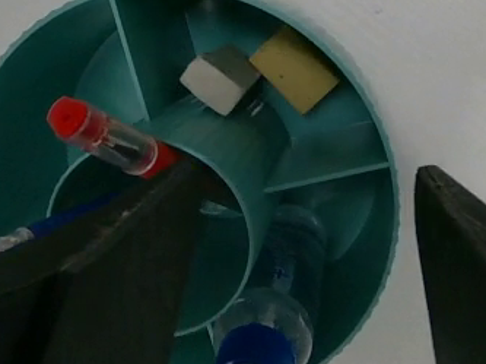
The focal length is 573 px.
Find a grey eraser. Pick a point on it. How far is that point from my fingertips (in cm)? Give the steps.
Where the fingertips would meet: pixel (303, 173), depth ≈ 14.9 cm
Grey eraser: pixel (219, 79), depth ≈ 19.7 cm
Ahead = object depth - fingertip depth = 19.7 - 14.9 = 4.8 cm
Right of the fingertips ≈ -3.1 cm
Down from the fingertips ≈ -2.7 cm
Straight-line distance = √(ahead² + right² + down²) = √(4.8² + (-3.1)² + (-2.7)²) = 6.3 cm
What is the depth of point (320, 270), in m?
0.229
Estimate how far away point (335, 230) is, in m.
0.254
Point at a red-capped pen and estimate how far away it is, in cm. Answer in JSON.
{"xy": [105, 138], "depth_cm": 12.6}
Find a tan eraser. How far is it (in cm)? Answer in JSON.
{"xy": [294, 69], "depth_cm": 23.1}
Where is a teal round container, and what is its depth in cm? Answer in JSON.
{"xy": [6, 74], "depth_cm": 18.7}
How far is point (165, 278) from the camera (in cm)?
12.1
